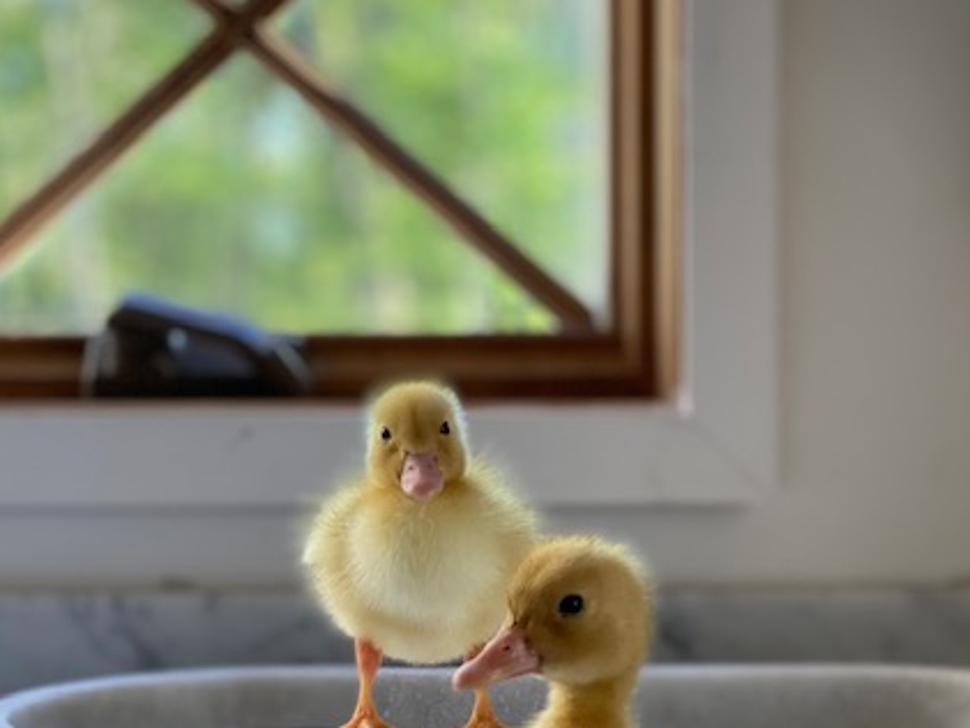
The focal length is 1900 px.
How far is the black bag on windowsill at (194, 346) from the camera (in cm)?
132.1
